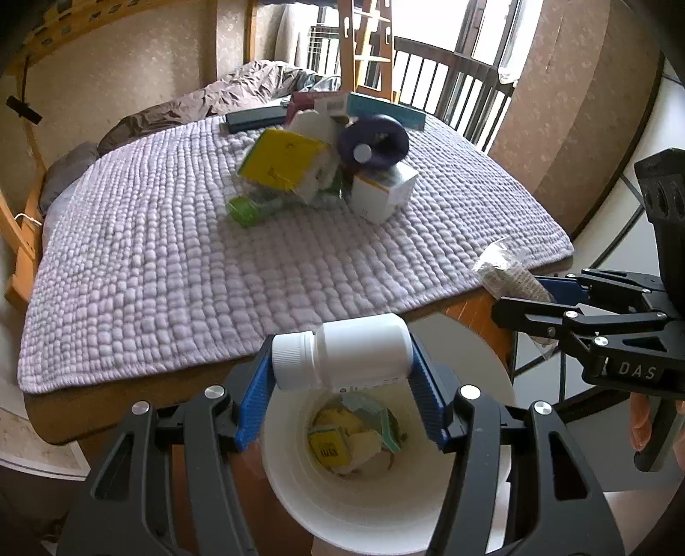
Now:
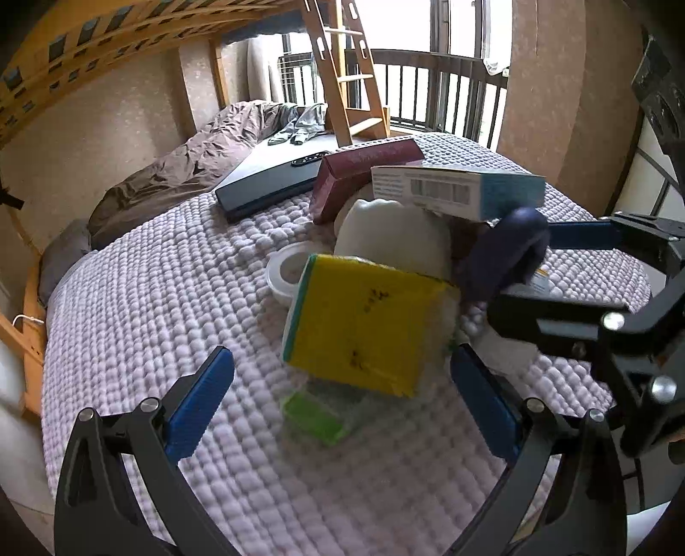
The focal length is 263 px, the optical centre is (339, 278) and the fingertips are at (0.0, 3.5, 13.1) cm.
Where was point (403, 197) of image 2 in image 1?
[322, 111]
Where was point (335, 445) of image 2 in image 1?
[249, 226]
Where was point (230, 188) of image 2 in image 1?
[237, 114]
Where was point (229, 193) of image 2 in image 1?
[235, 116]
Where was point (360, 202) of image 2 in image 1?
[299, 113]
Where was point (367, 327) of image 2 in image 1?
[280, 157]
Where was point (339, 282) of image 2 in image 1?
[273, 138]
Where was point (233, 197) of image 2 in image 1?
[237, 118]
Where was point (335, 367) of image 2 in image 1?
[261, 175]
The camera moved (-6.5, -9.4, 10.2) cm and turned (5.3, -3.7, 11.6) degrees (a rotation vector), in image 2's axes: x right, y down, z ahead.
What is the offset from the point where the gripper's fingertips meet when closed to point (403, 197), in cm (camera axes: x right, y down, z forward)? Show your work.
In image 1: (322, 111)
Lens distortion: too large to triangulate
Depth ≈ 13.0 cm
Right of the camera ≈ 3.4 cm
Down from the camera ≈ -4.2 cm
From the fingertips = (right, down, depth) - fingertips = (3.4, -4.2, 13.0) - (0.0, 3.5, 13.1) = (3.4, -7.7, -0.1) cm
Between the fingers? no
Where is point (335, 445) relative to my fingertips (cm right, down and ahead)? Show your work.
In image 1: (249, 226)
Lens distortion: too large to triangulate
Depth ≈ 11.6 cm
Right of the camera ≈ -0.2 cm
Down from the camera ≈ 8.6 cm
From the fingertips = (right, down, depth) - fingertips = (-0.2, 8.6, 11.6) - (0.0, 3.5, 13.1) = (-0.2, 5.1, -1.5) cm
Between the fingers? no
